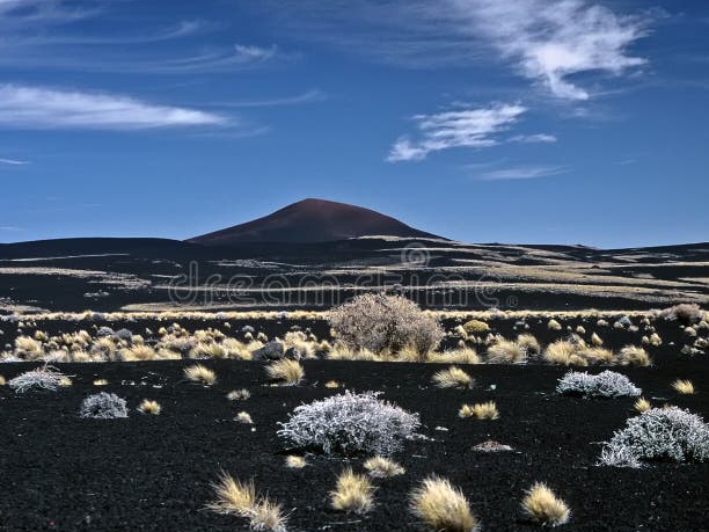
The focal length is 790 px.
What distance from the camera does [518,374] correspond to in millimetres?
19224

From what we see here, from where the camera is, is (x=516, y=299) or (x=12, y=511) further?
(x=516, y=299)

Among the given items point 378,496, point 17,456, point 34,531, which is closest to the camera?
point 34,531

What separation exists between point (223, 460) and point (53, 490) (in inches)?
88.1

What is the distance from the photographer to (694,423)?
1002 cm

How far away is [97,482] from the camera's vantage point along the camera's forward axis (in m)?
8.32

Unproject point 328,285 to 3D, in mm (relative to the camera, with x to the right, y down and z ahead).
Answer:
(-2643, 2000, 79767)

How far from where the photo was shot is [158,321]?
46.3 meters

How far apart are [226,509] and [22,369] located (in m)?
14.9

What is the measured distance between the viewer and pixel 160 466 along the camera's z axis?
9203mm

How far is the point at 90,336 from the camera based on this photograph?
36.1 meters

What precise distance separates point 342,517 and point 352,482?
54 centimetres

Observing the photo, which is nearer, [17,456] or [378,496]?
[378,496]

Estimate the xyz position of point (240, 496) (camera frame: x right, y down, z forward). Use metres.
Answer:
(-1.06, 2.15, 7.32)

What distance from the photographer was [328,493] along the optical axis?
814cm

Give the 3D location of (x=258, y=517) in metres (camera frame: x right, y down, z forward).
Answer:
(-0.83, 2.19, 6.83)

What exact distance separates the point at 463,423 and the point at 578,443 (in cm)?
207

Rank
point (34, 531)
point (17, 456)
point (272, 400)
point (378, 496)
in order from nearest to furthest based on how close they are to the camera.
point (34, 531)
point (378, 496)
point (17, 456)
point (272, 400)

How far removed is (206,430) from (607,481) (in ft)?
19.3

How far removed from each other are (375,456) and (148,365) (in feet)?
39.8

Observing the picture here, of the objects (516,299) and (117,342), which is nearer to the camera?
(117,342)

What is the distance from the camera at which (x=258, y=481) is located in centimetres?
855

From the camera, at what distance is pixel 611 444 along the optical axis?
398 inches
